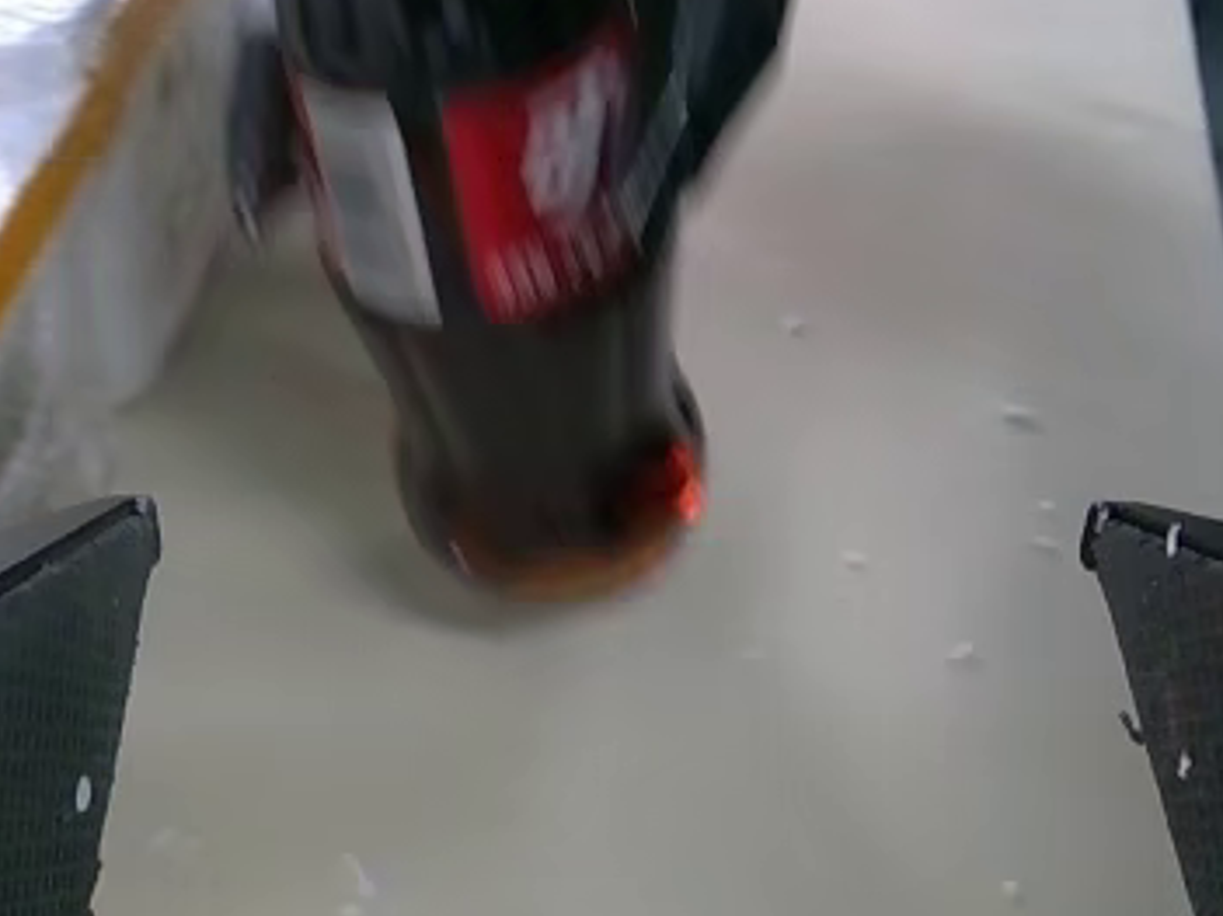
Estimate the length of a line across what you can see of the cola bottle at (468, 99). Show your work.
True size ≈ 4.3 cm
Edges: (301, 128), (637, 70)
Apparent size = sqrt((637 - 301)^2 + (128 - 70)^2) = 341 px
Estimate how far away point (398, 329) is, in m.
0.192
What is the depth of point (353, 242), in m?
0.183
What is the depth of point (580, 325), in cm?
18.9
